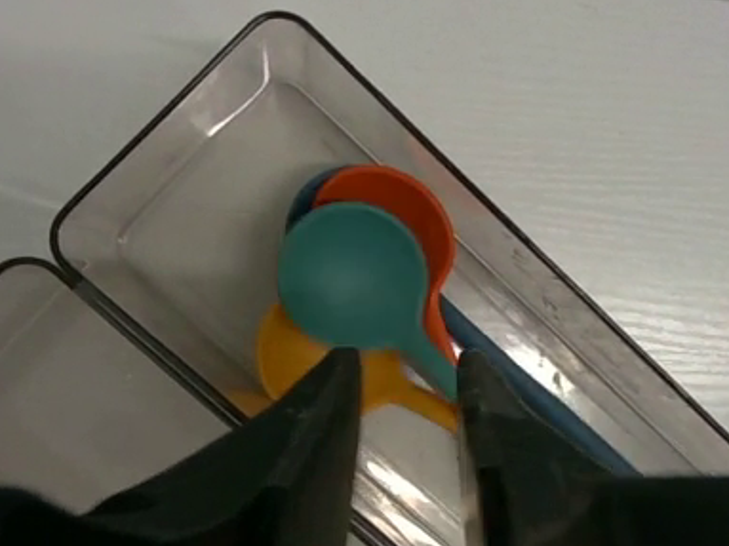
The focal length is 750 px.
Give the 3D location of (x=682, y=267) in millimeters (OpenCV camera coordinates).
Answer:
(108, -2, 243)

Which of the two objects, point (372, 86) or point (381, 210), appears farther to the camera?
point (372, 86)

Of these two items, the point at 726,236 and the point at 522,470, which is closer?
the point at 522,470

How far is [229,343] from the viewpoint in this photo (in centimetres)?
22.8

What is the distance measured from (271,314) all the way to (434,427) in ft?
0.209

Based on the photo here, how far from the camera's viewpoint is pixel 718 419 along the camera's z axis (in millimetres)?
243

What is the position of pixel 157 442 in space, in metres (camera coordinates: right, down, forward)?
(-0.062, 0.051, 0.229)

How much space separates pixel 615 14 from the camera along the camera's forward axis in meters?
0.243

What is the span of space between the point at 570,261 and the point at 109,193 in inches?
5.65

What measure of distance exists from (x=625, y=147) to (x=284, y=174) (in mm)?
112

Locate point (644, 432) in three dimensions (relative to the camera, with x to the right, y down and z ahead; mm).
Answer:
(92, 53, 237)

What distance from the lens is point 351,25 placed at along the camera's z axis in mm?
233

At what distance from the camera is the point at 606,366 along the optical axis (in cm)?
23.3

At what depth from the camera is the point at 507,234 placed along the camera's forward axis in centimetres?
22.5

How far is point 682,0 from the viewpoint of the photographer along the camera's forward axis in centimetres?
24.5

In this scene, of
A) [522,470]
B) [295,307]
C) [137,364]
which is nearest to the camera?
[522,470]

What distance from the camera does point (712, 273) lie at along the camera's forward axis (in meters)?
0.243

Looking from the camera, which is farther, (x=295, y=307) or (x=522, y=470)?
(x=295, y=307)

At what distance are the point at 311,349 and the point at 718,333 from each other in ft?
0.456

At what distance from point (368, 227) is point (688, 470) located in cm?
13.7

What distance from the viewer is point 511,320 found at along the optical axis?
23.3 cm

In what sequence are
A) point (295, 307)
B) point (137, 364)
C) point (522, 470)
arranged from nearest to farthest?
point (522, 470) < point (295, 307) < point (137, 364)

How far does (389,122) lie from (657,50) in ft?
0.327
